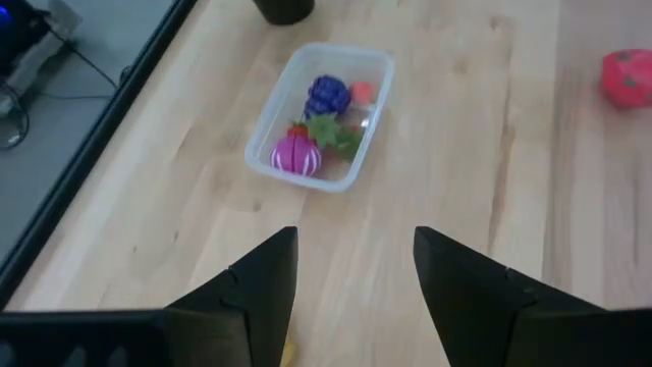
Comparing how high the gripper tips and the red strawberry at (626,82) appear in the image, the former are lower.
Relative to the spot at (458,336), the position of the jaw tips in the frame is higher.
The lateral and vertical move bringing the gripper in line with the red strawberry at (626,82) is 27.5 cm right and 4.3 cm up.
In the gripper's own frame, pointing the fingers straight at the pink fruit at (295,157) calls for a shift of 4.4 cm left and 3.1 cm down.
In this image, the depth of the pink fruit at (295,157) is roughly 33.2 cm.
